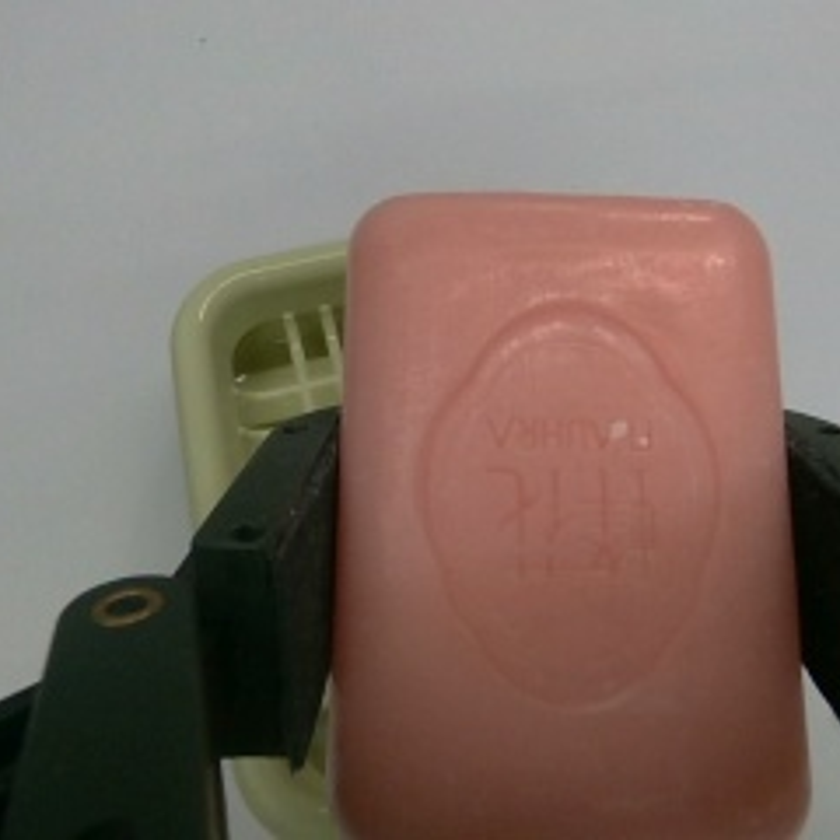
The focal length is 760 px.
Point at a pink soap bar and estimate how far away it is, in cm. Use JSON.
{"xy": [568, 673], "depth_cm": 7.5}
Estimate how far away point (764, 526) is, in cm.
8.1
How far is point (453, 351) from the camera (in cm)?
8.2
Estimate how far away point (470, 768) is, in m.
0.073
